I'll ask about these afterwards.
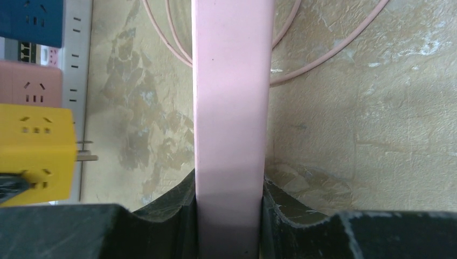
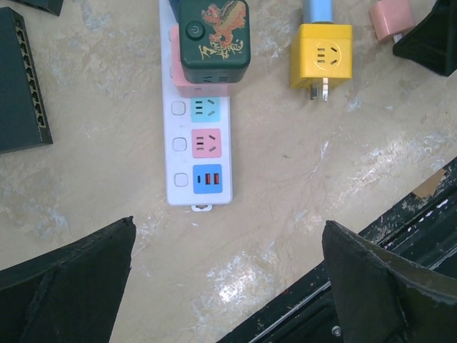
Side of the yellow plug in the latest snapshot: right.
